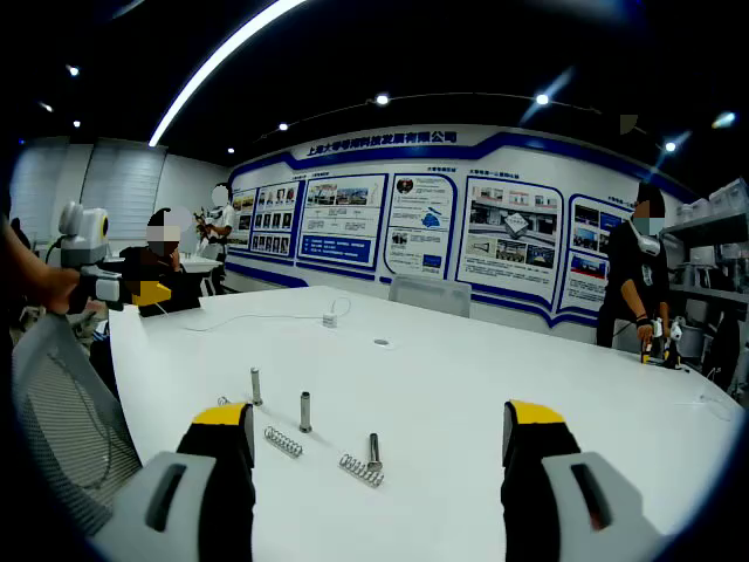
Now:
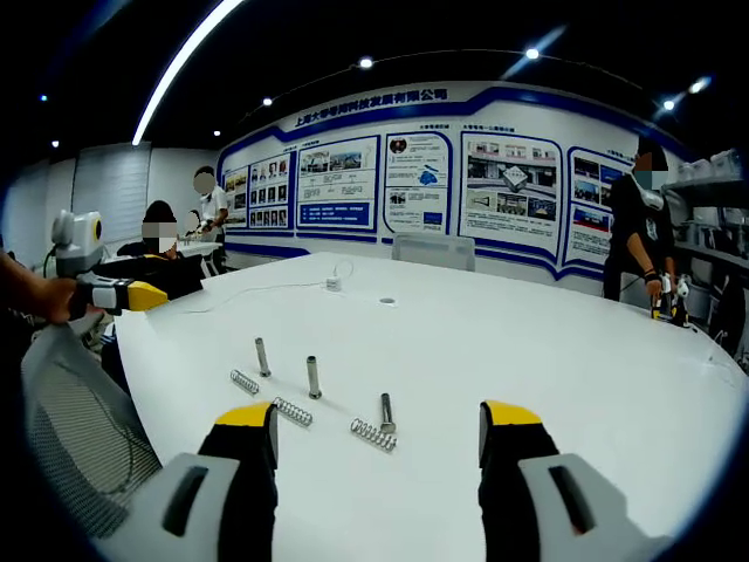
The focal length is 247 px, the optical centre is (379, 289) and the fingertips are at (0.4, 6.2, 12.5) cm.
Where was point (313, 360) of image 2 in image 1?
[306, 395]
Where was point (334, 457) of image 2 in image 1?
[322, 488]
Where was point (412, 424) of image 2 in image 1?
[399, 465]
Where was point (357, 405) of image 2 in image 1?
[346, 443]
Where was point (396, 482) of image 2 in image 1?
[381, 517]
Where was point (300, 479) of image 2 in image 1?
[287, 506]
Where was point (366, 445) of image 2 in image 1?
[354, 480]
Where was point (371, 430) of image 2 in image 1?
[360, 466]
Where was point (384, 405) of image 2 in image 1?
[372, 444]
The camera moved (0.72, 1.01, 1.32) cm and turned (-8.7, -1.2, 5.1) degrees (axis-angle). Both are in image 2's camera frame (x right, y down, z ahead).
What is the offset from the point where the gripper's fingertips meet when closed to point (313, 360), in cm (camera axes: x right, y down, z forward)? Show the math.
Match in image 1: (306, 395)
Lens distortion: too large to triangulate
Depth ~ 27.8 cm
Right of the camera ~ -7.9 cm
Down from the camera ~ 8.4 cm
Offset = (right, down, depth) - fingertips = (-7.9, 8.4, 27.8) - (0.4, 6.2, 12.5) = (-8.3, 2.2, 15.3) cm
Between the fingers? no
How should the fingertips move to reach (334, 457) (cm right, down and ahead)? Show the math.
Match in image 1: (322, 488)
Lens distortion: too large to triangulate
Depth ~ 20.0 cm
Right of the camera ~ -4.4 cm
Down from the camera ~ 16.6 cm
Offset = (right, down, depth) - fingertips = (-4.4, 16.6, 20.0) - (0.4, 6.2, 12.5) = (-4.8, 10.4, 7.5) cm
Between the fingers? no
